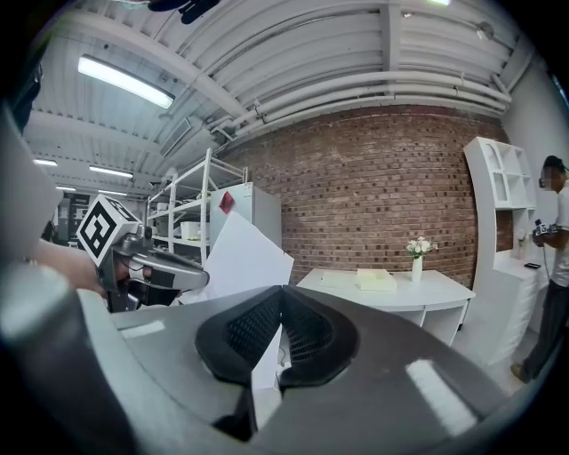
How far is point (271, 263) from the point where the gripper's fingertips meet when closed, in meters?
0.113

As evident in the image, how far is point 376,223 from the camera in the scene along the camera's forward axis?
1.100 m

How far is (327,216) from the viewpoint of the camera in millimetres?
1306

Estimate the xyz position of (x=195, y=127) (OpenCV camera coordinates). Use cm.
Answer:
(-129.1, -137.7, 147.7)

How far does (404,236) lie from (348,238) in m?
0.538

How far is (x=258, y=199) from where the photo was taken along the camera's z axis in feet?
3.499

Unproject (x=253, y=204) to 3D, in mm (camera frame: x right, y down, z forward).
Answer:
(-238, -140, 1010)

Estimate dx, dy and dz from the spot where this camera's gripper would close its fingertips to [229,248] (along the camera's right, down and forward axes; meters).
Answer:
(-0.082, -0.012, 0.100)

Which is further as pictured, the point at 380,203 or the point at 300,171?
the point at 300,171

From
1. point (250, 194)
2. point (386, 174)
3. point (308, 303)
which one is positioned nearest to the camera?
point (308, 303)

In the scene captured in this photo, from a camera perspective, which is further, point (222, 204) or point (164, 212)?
point (164, 212)

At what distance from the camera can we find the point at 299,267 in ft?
4.617

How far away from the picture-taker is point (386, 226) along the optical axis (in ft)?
3.475

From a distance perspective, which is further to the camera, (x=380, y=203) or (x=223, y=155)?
(x=223, y=155)

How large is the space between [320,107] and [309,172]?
77.2 centimetres

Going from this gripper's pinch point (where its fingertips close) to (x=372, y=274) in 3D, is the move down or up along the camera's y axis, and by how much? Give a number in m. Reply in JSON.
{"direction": "down", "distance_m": 0.372}

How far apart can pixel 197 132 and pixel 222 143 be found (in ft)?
1.382

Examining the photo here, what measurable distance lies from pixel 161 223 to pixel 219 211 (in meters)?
1.988

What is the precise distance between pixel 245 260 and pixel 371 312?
18.3 cm

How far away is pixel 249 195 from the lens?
980 millimetres

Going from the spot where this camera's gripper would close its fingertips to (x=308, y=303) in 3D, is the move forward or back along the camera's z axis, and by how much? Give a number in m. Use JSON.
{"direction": "back", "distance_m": 0.029}

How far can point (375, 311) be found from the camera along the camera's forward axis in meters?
0.061

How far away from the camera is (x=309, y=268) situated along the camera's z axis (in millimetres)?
1355

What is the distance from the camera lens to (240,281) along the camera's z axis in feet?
0.624

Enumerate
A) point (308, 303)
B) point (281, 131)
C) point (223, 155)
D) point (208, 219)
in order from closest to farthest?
point (308, 303), point (208, 219), point (281, 131), point (223, 155)

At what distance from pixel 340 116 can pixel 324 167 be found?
2.275 ft

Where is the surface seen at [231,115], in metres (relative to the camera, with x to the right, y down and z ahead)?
(-0.707, -1.434, 1.430)
